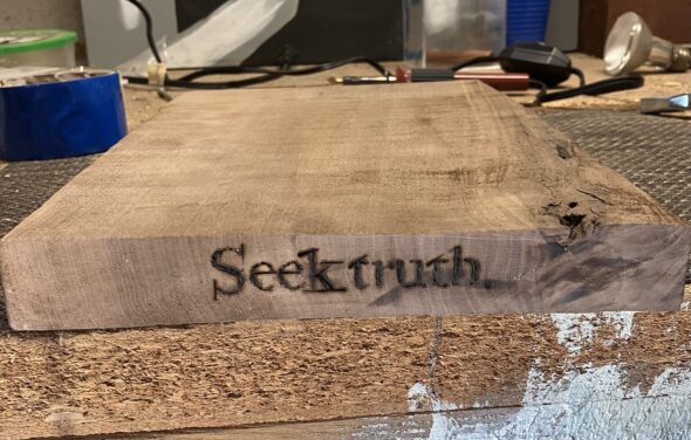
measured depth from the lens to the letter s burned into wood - 570 mm.
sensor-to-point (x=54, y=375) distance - 586 mm.
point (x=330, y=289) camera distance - 574 mm.
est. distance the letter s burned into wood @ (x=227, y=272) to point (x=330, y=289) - 47 mm.
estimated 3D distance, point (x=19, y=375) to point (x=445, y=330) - 197 mm.
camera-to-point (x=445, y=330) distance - 584 mm.
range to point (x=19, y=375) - 585 mm.
